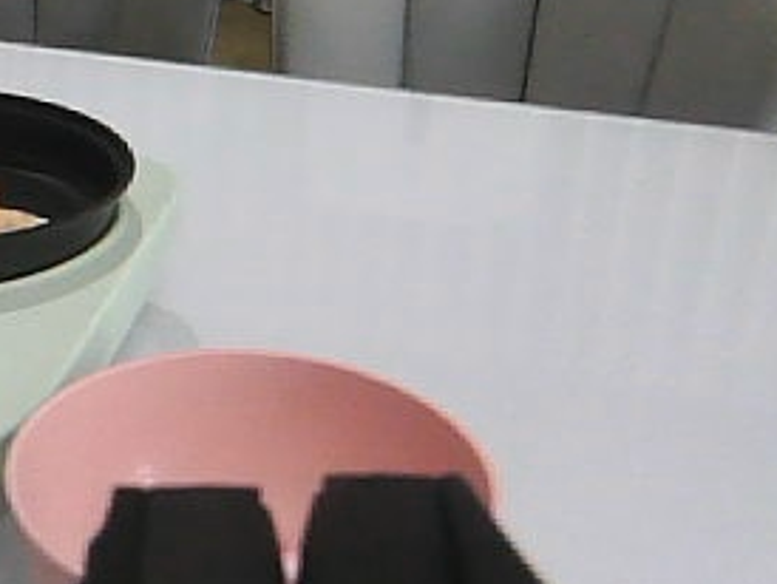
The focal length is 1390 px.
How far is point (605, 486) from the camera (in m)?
0.495
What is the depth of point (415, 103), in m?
0.898
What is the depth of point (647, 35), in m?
1.296
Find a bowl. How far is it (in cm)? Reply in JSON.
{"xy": [256, 420], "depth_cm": 43.5}
